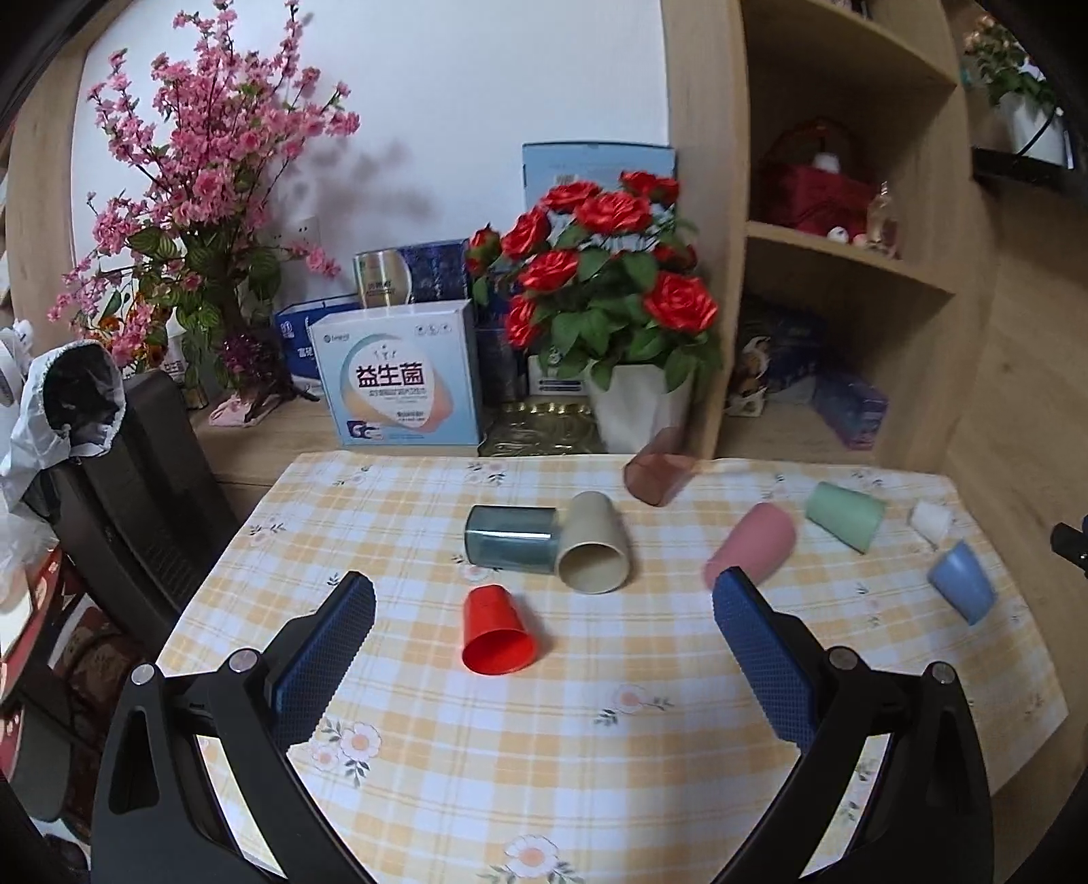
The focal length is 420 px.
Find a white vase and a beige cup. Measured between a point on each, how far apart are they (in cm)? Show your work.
White vase: pixel (636, 406), depth ≈ 56.2 cm
Beige cup: pixel (587, 532), depth ≈ 40.2 cm
Gap across the image ≈ 16.4 cm
Depth gap = 56.2 − 40.2 = 16.0 cm
Straight-line distance = √(gap across the image² + depth gap²) = √(16.4² + 16.0²) = 22.9 cm
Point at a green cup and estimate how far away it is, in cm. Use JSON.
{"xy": [848, 514], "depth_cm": 42.5}
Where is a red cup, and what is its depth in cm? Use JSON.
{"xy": [500, 646], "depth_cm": 36.4}
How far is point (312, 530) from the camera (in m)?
0.503
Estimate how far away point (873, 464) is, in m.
0.627
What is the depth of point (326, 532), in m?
0.500
